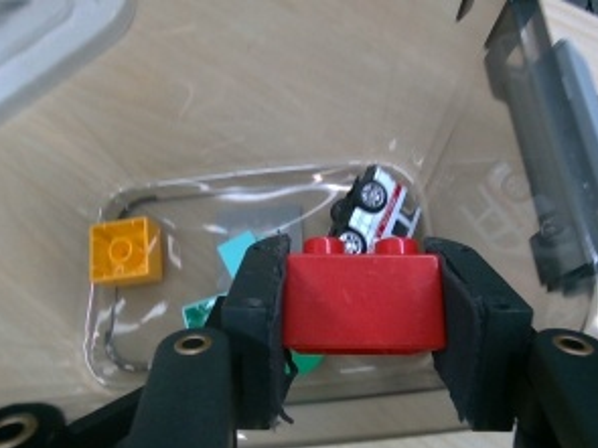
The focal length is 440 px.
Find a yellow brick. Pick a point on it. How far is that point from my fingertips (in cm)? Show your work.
Where the fingertips would meet: at (354, 268), depth: about 11.2 cm
Yellow brick: at (128, 248), depth: about 23.8 cm
Ahead = object depth - fingertip depth = 23.8 - 11.2 = 12.6 cm
Right of the fingertips: about -11.2 cm
Down from the fingertips: about -0.4 cm
Distance = sqrt(ahead^2 + right^2 + down^2) = sqrt(12.6^2 + (-11.2)^2 + (-0.4)^2) = 16.9 cm
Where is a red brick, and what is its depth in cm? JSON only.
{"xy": [361, 303], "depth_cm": 8.7}
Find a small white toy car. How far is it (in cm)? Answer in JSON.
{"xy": [378, 209], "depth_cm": 21.4}
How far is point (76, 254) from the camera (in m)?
0.26
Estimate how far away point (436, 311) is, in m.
0.09
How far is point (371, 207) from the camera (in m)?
0.21
